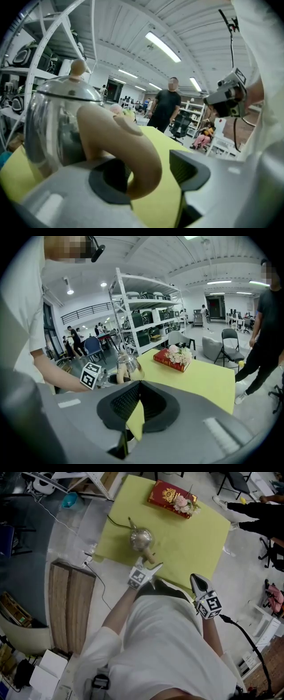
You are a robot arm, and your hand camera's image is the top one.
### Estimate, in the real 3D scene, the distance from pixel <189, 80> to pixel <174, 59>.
Somewhere around 1.98 m.

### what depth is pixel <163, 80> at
4.16 m.

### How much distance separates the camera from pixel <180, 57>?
Depth: 1.87 m.

